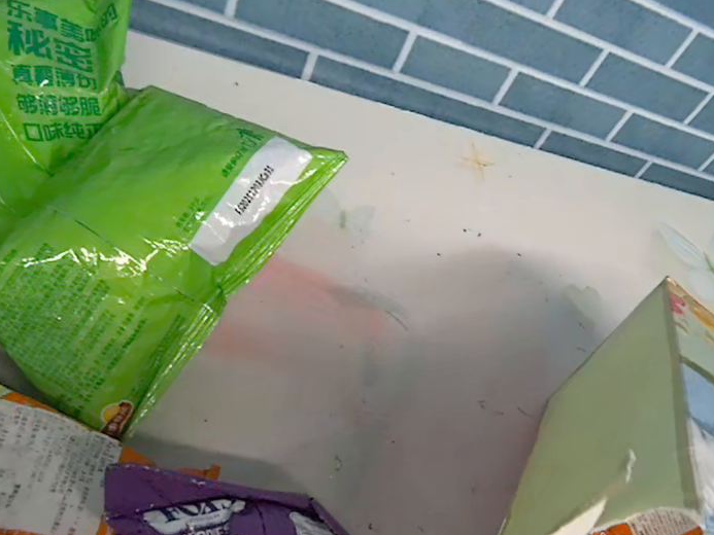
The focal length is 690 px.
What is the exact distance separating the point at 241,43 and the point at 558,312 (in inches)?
11.23

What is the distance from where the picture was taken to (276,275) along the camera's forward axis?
1.373 ft

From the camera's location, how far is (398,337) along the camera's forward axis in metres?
0.425

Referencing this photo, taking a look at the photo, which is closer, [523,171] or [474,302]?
[474,302]

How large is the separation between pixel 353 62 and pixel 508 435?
0.289m

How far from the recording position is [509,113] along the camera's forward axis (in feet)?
1.983

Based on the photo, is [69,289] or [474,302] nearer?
[69,289]

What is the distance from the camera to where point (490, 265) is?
1.619ft

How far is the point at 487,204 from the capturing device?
1.744 ft

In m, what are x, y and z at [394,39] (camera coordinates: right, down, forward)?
(0.032, -0.152, 0.539)

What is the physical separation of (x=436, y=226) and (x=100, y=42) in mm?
227

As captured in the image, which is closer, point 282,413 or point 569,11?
point 282,413

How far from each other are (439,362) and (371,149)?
162mm

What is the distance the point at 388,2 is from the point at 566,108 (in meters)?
0.188

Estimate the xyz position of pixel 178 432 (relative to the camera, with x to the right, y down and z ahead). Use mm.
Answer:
(-83, 77, 346)

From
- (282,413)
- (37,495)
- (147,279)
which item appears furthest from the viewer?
(282,413)

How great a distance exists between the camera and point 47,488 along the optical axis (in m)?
0.272

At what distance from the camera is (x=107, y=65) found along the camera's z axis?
35.4 centimetres

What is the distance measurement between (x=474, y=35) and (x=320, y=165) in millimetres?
264

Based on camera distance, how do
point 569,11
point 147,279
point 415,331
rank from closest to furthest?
point 147,279 < point 415,331 < point 569,11

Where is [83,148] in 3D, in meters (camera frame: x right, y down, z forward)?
(-0.117, -0.046, 0.345)

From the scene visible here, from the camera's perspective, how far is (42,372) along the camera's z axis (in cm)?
30.7

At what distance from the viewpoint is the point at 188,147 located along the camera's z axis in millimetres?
325
